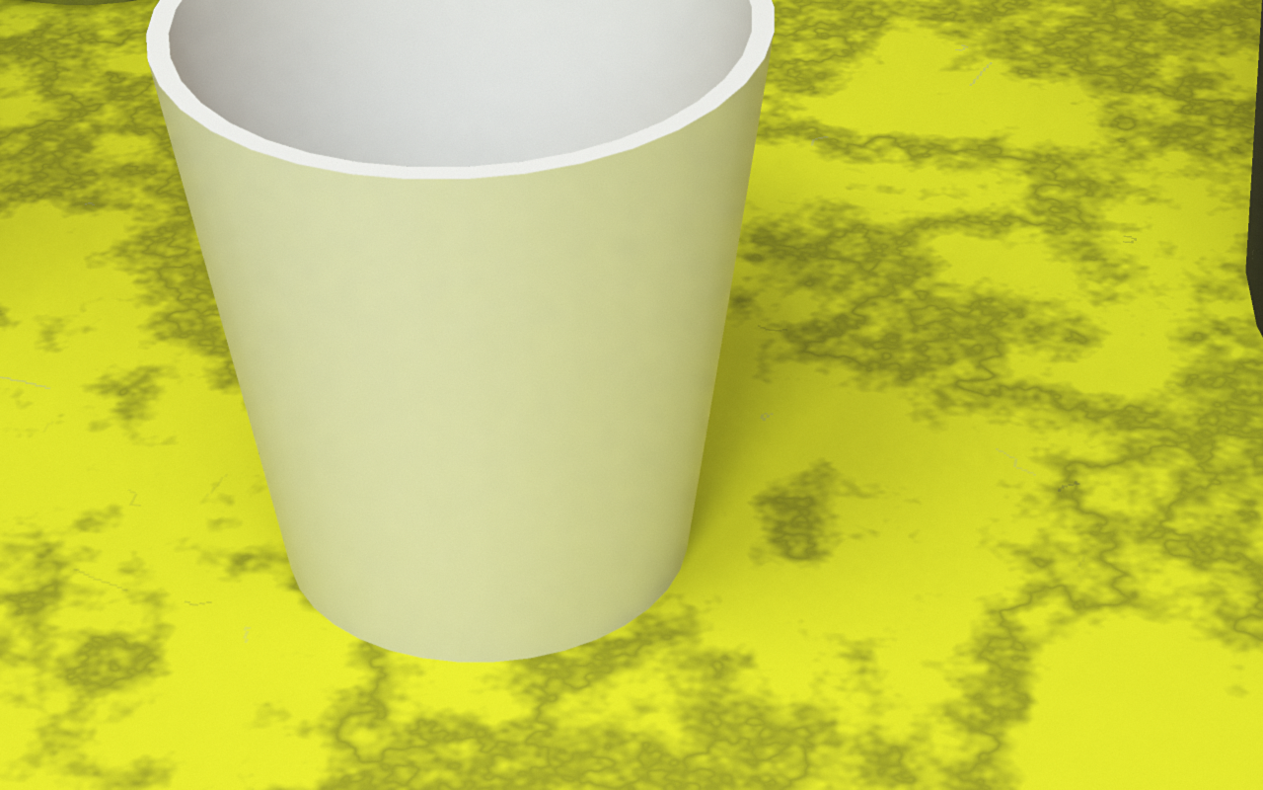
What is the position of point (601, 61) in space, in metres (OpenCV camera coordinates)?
(-0.004, -0.049, 0.515)

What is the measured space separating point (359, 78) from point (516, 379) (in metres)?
0.07

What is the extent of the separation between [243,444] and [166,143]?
0.323ft

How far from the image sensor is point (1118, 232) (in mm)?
595

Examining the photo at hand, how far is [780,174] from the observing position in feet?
2.01

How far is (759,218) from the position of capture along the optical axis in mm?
601

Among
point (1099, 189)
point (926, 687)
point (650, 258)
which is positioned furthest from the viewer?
point (1099, 189)

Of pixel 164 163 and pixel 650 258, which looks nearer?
pixel 650 258

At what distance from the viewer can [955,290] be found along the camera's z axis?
580 millimetres

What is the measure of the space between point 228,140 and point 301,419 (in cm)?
4.7

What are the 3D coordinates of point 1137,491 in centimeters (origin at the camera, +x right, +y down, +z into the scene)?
(7.7, 1.5, 53.2)

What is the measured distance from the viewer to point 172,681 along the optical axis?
0.50 metres

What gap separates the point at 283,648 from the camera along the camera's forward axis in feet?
1.65

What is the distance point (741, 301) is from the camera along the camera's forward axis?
0.58m

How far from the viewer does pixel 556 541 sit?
1.597ft

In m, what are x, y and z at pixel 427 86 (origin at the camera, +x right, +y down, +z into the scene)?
(-0.030, -0.046, 0.521)

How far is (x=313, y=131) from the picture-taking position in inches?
20.27

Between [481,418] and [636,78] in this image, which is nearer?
[481,418]

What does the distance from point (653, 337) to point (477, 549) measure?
4.0 cm

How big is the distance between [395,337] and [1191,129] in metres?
0.21

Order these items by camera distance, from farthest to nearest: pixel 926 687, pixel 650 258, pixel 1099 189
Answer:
pixel 1099 189
pixel 926 687
pixel 650 258

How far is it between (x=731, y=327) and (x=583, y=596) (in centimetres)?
8.9
